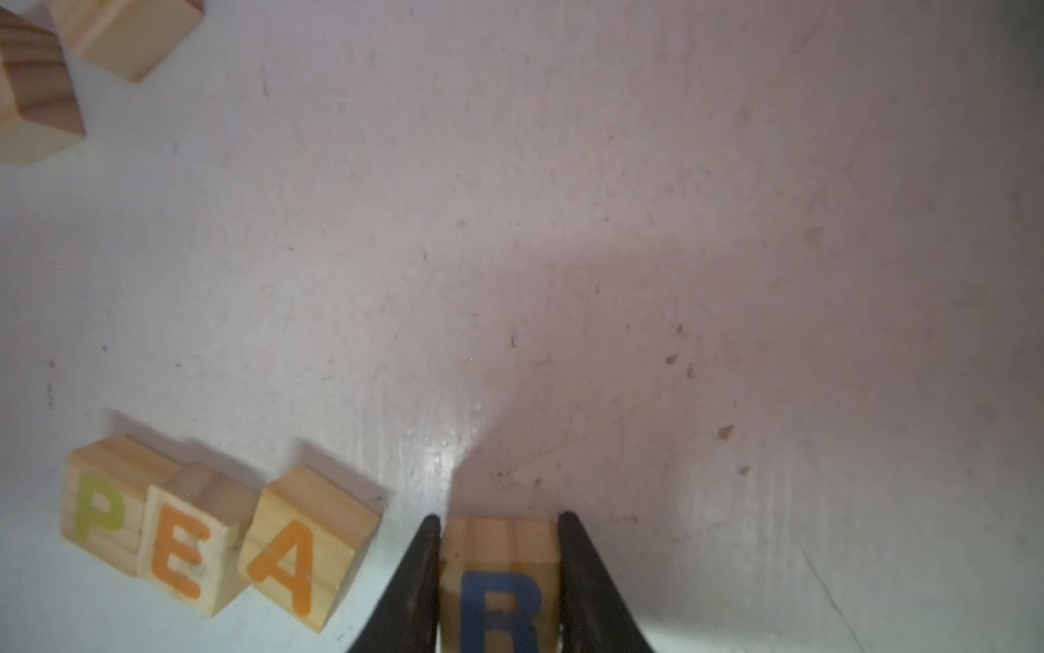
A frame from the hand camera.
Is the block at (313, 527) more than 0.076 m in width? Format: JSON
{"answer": false}
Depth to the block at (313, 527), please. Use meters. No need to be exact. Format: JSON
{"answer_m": 0.11}
